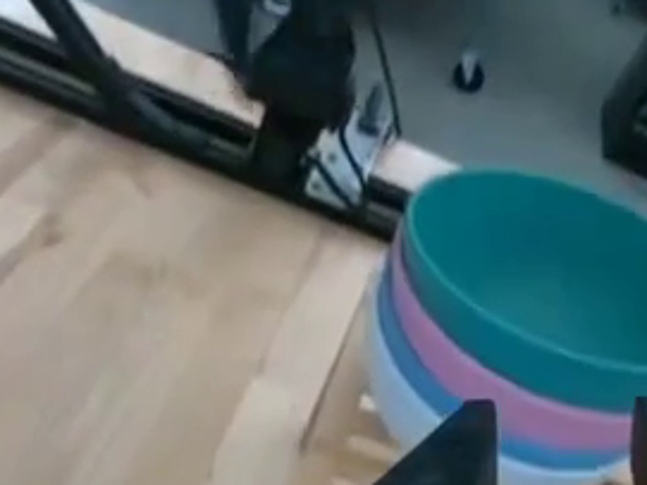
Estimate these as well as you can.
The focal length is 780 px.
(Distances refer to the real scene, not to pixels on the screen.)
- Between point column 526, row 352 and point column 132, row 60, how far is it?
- 26.0 inches.
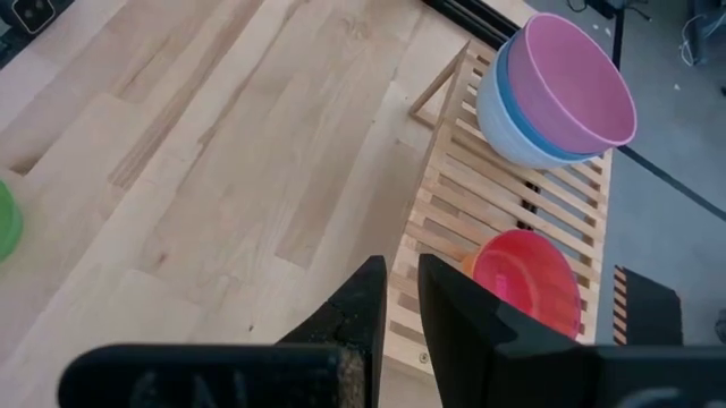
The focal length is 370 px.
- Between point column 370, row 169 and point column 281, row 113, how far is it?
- 6.0 inches.
